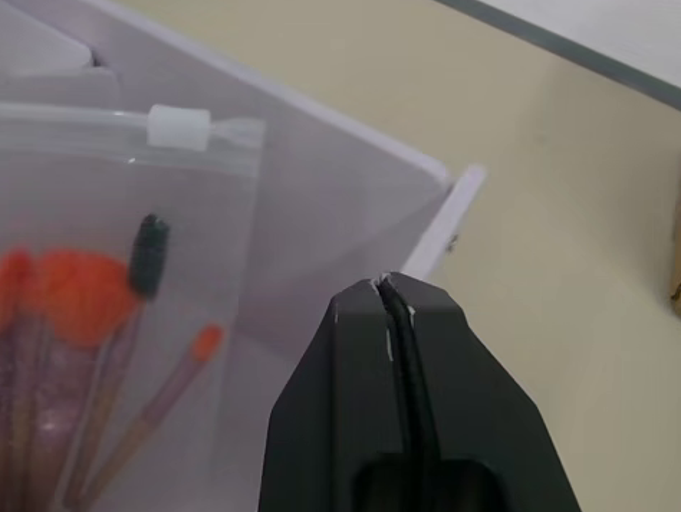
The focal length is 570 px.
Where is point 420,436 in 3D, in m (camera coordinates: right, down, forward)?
(0.009, 0.020, 0.062)

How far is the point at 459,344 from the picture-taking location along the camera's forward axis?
7.1cm

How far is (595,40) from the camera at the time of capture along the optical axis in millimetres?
476

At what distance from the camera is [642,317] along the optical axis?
30.1cm

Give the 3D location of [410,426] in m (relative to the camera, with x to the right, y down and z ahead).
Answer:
(0.008, 0.019, 0.065)

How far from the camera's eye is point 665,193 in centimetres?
37.3

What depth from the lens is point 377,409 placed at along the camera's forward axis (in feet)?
0.201

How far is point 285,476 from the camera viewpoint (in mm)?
59

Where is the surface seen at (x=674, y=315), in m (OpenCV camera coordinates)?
(0.178, 0.032, 0.303)

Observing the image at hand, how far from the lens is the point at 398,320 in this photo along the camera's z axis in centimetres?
7.8

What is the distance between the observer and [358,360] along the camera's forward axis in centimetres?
6.7

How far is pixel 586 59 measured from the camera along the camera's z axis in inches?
18.72
